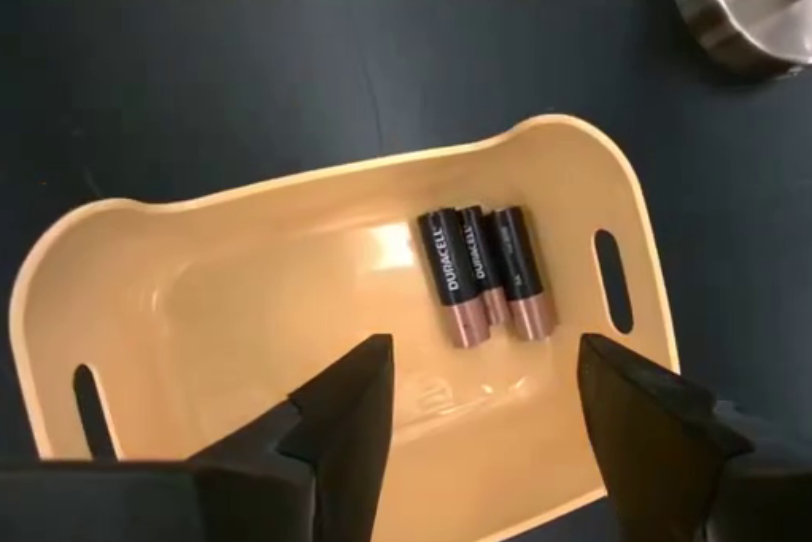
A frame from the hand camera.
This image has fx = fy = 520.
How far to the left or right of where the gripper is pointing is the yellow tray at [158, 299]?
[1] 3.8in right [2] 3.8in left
[2]
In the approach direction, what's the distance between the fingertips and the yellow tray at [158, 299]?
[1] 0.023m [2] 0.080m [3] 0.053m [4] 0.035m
[3]
